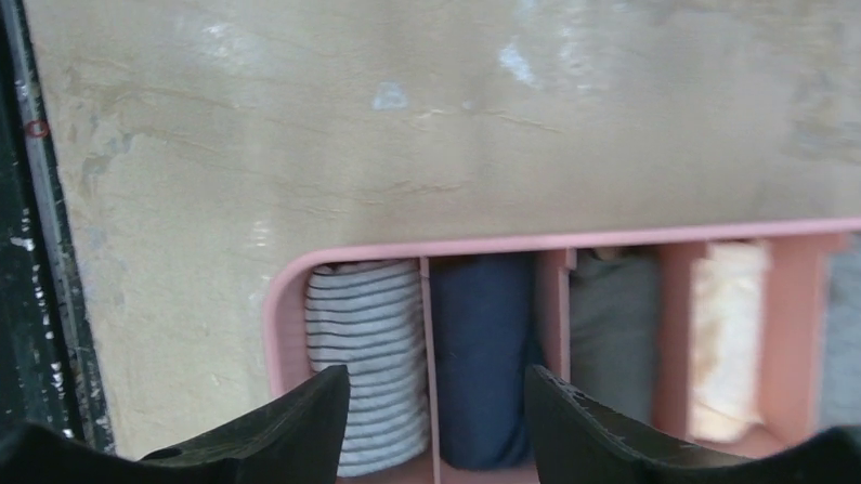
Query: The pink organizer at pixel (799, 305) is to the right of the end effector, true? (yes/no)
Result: Yes.
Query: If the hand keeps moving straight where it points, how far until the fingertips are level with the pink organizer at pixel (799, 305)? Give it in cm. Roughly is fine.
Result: 6 centimetres in the pointing direction.
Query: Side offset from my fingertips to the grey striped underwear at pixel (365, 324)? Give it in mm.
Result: Estimate: 30 millimetres to the left.
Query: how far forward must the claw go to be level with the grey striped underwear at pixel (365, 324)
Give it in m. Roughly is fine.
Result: Around 0.05 metres to go.
